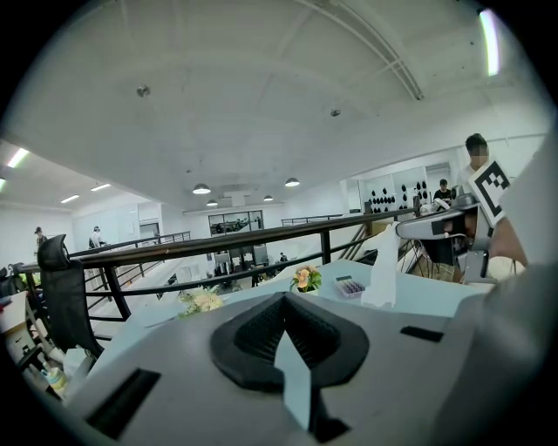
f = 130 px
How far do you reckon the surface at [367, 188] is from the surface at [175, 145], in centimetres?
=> ~654.3 centimetres
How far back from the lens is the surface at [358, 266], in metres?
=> ~0.679 metres
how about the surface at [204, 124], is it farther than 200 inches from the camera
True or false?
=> false
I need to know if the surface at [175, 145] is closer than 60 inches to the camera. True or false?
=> false
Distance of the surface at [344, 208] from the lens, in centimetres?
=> ~413.4 centimetres
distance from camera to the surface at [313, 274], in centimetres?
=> ~42.1 centimetres
